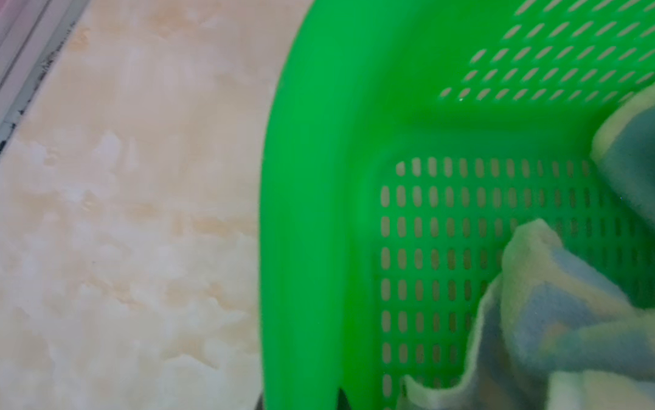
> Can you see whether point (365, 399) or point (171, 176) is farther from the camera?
point (171, 176)
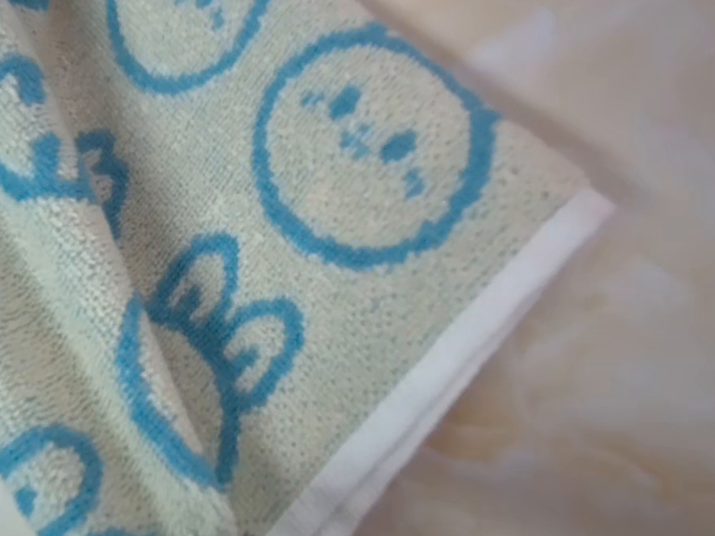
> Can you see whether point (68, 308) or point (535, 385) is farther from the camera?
point (535, 385)
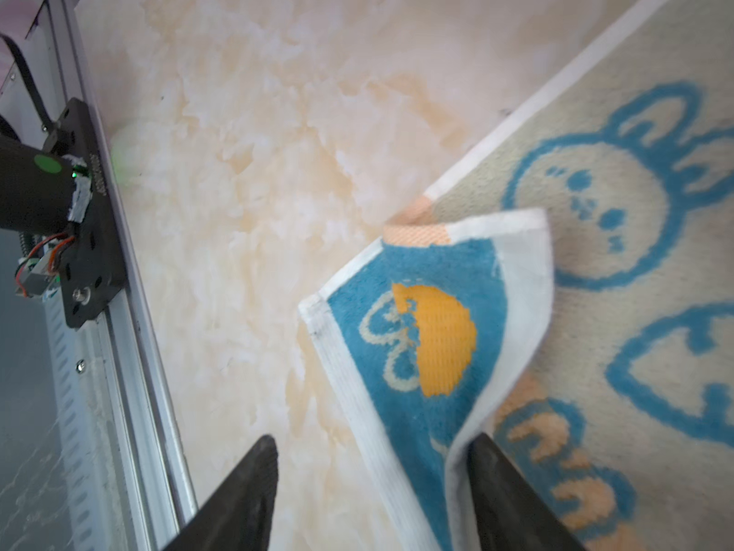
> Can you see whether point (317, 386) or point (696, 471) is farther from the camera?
point (317, 386)
